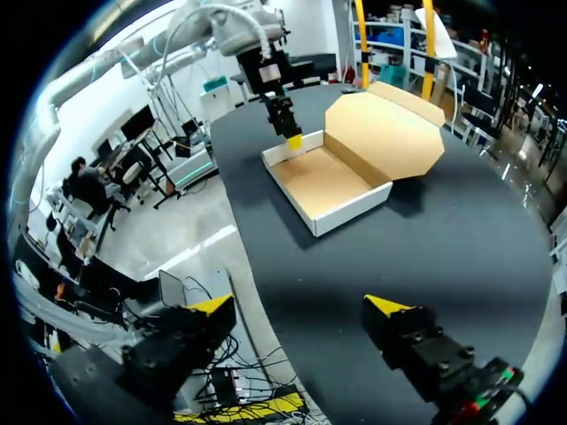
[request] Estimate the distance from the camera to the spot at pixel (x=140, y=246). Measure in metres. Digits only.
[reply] 1.34
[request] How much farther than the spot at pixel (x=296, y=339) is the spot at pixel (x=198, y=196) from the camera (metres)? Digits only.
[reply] 1.33
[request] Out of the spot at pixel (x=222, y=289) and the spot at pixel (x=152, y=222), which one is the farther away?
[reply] spot at pixel (x=152, y=222)
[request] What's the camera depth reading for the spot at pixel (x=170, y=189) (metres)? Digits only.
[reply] 1.60
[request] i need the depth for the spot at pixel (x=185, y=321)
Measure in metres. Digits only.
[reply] 0.06
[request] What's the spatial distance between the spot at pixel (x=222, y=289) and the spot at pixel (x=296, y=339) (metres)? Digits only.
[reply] 0.86
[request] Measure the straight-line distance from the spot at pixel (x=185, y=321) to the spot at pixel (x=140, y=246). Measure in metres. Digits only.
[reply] 1.96
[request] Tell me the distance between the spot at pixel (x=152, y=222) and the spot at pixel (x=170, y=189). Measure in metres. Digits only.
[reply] 0.39
